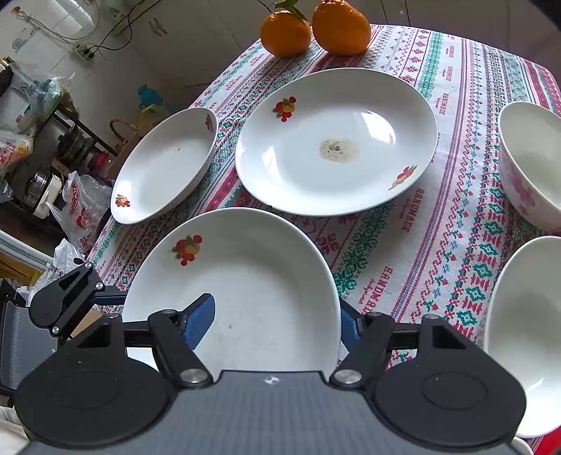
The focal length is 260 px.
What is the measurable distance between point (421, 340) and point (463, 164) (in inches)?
7.17

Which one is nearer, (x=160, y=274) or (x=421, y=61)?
(x=160, y=274)

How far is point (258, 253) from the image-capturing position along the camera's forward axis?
0.173 meters

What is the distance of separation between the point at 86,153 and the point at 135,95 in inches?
22.69

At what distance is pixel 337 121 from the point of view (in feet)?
0.794

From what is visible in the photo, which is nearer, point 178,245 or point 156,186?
point 178,245

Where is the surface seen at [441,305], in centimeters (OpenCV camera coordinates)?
(11.2, 4.3, 14.3)

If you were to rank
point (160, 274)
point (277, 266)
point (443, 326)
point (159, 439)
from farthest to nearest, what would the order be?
point (160, 274) → point (277, 266) → point (443, 326) → point (159, 439)

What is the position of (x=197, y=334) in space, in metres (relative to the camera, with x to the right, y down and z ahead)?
(-0.033, 0.041, 0.107)

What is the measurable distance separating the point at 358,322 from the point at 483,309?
0.361 ft

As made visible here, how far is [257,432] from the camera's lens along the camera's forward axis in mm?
40

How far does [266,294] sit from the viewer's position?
16.4cm

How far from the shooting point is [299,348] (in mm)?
135

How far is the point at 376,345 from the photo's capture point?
72 mm

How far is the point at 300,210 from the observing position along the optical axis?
0.171m

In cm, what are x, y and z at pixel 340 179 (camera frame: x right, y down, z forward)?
(5.8, -5.3, 21.3)

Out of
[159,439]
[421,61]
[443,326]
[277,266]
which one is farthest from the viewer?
[421,61]

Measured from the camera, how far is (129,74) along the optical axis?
1.294 meters

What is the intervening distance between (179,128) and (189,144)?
3.4cm

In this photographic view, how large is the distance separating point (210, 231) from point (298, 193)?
8.1 cm

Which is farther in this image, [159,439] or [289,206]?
[289,206]

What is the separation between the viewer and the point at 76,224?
1.025m

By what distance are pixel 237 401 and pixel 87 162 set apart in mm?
1751
